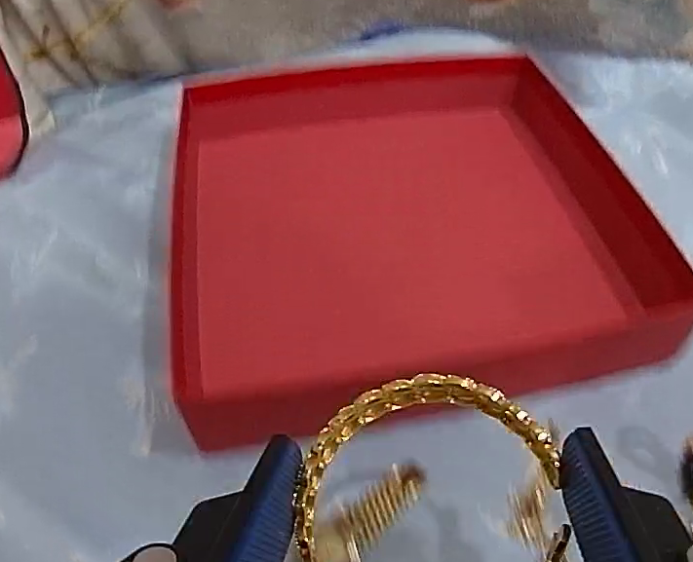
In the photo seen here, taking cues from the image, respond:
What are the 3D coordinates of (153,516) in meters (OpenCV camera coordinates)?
(-0.082, 0.096, 0.226)

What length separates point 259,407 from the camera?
0.742 ft

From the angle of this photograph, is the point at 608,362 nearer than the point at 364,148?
Yes

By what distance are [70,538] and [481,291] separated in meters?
0.235

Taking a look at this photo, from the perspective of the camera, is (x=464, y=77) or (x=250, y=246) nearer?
(x=250, y=246)

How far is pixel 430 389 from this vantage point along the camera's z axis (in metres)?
0.130

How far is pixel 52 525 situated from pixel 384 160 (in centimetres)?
29.1

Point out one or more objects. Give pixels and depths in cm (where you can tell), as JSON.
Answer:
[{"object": "empty red tray", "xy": [428, 230], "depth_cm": 34.4}, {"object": "gold watch", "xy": [374, 512], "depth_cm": 22.6}, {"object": "gold chain bangle", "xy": [428, 522]}]

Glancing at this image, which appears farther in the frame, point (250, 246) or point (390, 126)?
point (390, 126)

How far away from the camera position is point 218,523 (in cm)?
9.3

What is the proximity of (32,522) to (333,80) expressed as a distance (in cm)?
31.9

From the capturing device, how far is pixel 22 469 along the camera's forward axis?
0.238m

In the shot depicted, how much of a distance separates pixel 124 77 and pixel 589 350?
0.450m

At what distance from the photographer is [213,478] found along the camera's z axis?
0.241 m

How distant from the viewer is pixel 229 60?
18.79 inches

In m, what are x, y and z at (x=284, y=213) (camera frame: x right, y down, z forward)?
(-0.037, -0.040, 0.355)

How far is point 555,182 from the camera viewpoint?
0.371m

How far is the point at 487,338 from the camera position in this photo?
0.292 meters
